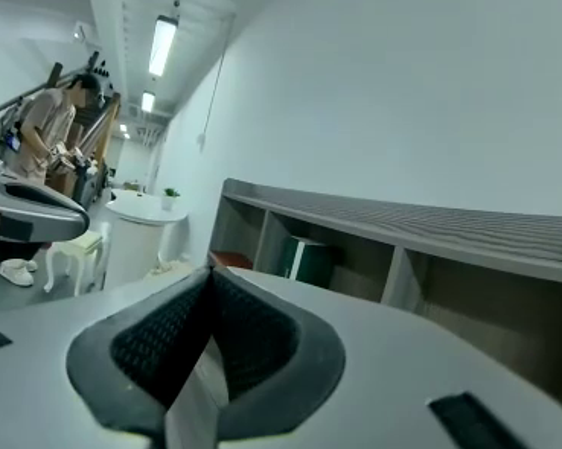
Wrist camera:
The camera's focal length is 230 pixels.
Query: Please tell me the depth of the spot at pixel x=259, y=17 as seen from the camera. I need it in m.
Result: 1.056 metres
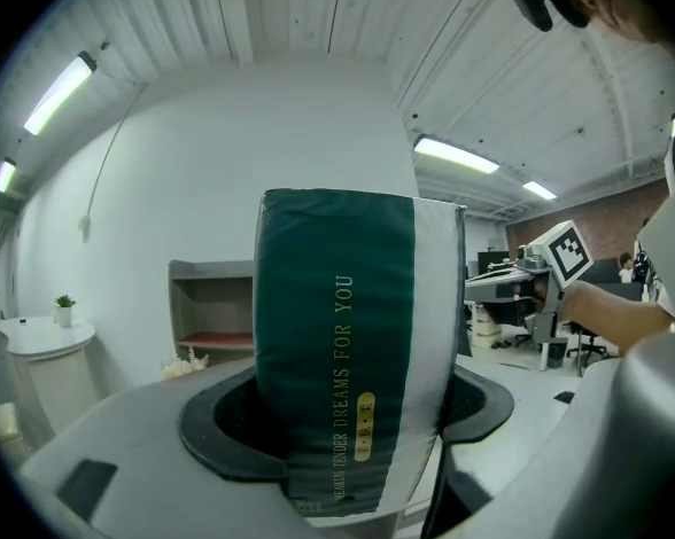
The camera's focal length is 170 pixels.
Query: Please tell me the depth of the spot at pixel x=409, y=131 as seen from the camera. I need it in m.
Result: 1.636 metres
